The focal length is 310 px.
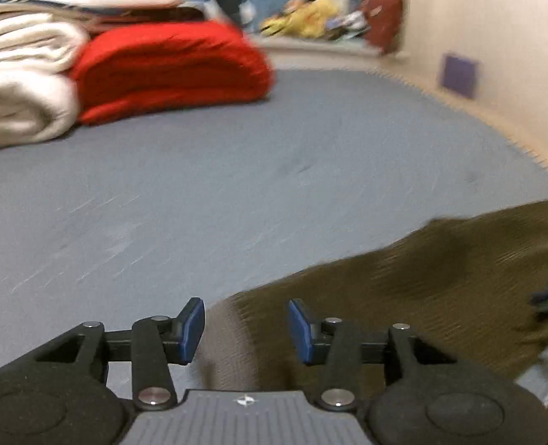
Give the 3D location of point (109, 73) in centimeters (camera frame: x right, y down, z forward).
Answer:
(-42.6, -40.1, 67.8)

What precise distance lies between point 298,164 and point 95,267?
0.43 meters

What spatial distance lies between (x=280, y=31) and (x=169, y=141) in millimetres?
1245

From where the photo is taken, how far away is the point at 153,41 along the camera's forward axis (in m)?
0.67

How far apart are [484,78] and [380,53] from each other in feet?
1.99

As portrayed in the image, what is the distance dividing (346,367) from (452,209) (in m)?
0.57

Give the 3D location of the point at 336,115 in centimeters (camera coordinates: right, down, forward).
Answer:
(19.5, -32.7, 90.6)

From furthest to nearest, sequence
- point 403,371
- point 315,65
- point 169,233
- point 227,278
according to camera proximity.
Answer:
1. point 315,65
2. point 169,233
3. point 227,278
4. point 403,371

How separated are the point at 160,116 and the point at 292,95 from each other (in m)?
0.47

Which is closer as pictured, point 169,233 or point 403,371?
point 403,371

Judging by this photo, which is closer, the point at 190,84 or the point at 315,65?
the point at 190,84

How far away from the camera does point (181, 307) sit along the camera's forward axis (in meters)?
0.34

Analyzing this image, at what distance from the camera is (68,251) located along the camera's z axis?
15.40 inches

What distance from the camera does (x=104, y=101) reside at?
2.435 feet

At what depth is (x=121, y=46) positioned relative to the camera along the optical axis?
2.154ft

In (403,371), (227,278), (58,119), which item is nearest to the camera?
(403,371)

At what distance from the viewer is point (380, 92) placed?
1.23m

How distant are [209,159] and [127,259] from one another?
1.002ft

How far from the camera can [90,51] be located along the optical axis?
2.202 ft

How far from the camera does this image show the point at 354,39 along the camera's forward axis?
1.56 meters

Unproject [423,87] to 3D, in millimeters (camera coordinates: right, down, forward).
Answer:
(754, -669, 1325)

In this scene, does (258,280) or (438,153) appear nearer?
(258,280)

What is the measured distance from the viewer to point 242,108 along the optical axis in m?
0.91
